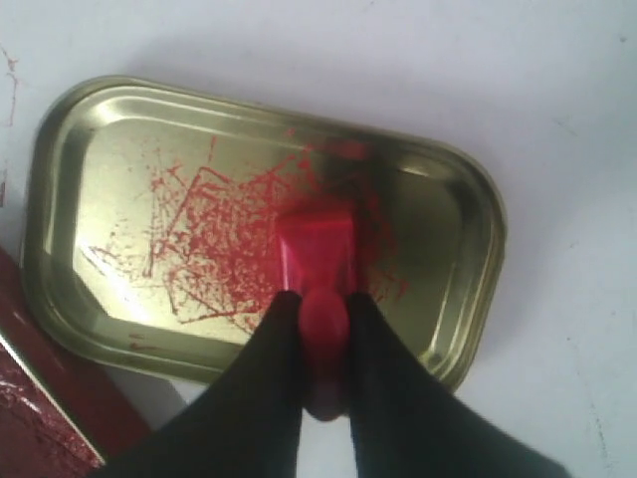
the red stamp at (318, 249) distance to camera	11.6 centimetres
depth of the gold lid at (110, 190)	15.0 centimetres
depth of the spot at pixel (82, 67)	14.6 centimetres
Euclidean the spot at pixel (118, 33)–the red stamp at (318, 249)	8.9 centimetres
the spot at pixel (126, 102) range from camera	14.5 centimetres
